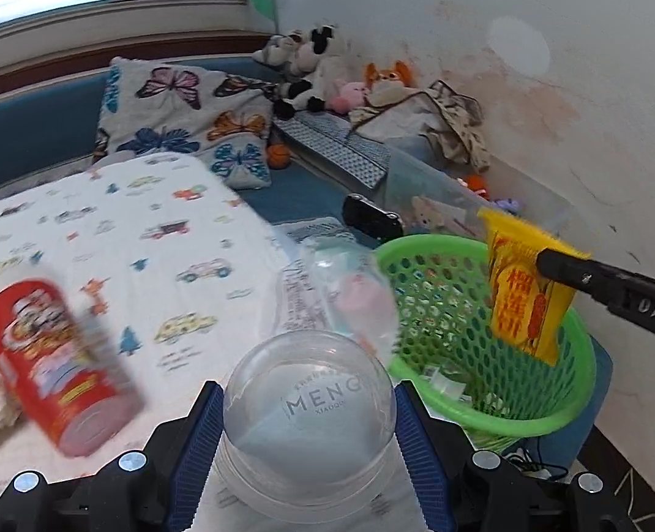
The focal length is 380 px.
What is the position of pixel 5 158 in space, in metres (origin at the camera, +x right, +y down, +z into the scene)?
(-1.000, -0.369, 0.830)

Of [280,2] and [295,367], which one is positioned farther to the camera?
[280,2]

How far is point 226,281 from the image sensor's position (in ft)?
1.096

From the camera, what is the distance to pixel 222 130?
44.72 inches

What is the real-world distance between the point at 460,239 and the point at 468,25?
0.824m

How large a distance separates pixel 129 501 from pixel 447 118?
103.8cm

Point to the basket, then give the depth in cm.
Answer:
[430, 276], 46.4 cm

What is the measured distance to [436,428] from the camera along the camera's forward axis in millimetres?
90

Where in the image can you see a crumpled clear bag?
[344, 288]

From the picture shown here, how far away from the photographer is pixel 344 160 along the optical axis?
1108 millimetres

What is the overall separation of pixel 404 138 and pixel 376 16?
22.32 inches

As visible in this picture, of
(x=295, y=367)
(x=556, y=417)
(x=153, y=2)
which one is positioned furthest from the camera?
(x=153, y=2)

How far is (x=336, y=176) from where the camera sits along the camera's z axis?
117.1 centimetres

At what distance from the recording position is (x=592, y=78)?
2.148ft

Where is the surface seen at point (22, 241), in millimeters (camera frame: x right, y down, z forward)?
(-357, -37, 337)

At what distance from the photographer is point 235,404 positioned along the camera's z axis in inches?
4.31

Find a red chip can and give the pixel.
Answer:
(53, 362)

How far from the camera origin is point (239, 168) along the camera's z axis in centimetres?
110.4

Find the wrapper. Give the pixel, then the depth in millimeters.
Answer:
(527, 294), 226 millimeters

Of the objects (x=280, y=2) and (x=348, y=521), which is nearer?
(x=348, y=521)

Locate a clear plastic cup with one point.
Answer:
[310,429]

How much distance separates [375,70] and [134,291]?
1109 mm
